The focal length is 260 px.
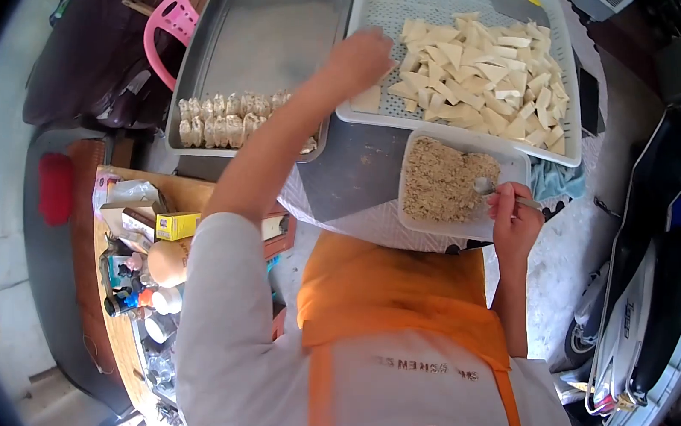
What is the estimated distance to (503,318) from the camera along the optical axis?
309mm

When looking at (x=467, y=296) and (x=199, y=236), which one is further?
(x=467, y=296)

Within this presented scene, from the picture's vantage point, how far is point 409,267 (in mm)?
439

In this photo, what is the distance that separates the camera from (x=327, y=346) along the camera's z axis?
22.0 cm

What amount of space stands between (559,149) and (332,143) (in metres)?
0.44

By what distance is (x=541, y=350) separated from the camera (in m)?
1.01

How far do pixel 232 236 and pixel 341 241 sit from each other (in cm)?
25.6

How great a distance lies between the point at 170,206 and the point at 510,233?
70.9 centimetres

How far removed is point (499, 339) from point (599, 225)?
137.4 centimetres

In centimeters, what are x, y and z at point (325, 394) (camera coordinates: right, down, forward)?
(-1.5, 14.1, 16.8)

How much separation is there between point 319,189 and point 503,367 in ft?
1.25

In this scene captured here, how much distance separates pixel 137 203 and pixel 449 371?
0.70m

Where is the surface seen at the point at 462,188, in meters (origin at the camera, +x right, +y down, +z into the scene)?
(0.201, -0.041, 0.402)

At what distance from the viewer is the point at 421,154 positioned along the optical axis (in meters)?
0.37

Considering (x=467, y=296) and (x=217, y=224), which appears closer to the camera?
(x=217, y=224)

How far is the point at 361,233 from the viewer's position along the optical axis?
445 millimetres

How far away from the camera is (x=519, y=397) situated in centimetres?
16.5

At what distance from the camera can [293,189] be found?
1.477ft

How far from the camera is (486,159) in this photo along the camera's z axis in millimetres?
377

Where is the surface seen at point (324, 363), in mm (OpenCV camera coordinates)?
(-16, 129, 198)
